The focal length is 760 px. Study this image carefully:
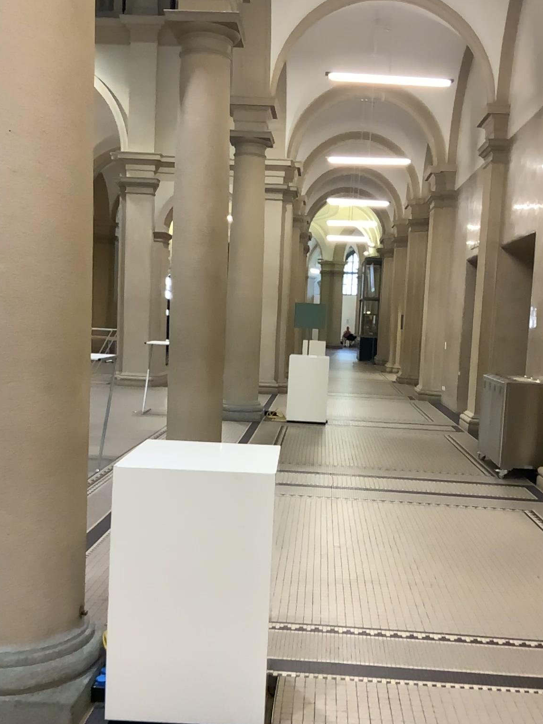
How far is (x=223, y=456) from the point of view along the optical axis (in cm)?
290

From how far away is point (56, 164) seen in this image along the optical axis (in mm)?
2869

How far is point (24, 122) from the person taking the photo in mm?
2806

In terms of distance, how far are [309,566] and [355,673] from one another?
138cm

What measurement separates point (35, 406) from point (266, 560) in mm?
1038

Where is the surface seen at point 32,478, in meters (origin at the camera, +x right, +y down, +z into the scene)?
(-0.90, 0.44, 2.89)

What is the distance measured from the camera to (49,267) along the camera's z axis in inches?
113

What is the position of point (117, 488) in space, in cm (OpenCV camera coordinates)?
(-57, 47, 283)

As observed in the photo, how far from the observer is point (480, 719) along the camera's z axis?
298 centimetres

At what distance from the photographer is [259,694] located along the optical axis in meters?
2.87

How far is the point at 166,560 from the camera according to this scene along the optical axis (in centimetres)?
281

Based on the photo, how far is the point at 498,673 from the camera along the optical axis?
11.1 feet

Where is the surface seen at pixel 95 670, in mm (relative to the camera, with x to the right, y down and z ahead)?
(-706, 1240, 3059)

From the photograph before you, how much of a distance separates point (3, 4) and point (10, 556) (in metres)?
2.02

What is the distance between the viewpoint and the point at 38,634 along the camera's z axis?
118 inches
